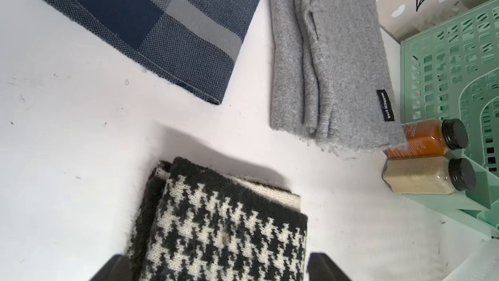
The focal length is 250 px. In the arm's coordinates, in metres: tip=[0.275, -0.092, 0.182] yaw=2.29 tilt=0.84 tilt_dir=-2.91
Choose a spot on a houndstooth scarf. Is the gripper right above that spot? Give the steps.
Houndstooth scarf: at (214, 213)
Where the gripper would land: (144, 221)
Offset right in the image ~ 0.058 m
Offset up in the image ~ 0.006 m
Image right, in the arm's axes = (cos(yaw), sin(yaw)) = (cos(2.29), sin(2.29)) = (-0.659, 0.752)
Image up, in the arm's axes = (-sin(yaw), cos(yaw)) = (-0.752, -0.659)
Move = offset right * image right + offset up * image up = 0.058 * (-0.659, 0.752) + 0.006 * (-0.752, -0.659) = (-0.043, 0.040) m
Goal = tip + move = (0.275, -0.092) + (-0.043, 0.040) = (0.232, -0.052) m
Distance to move = sqrt((-0.043)**2 + 0.040**2) = 0.059 m
Lined up (within 0.02 m)? 0.059 >= 0.02, so no
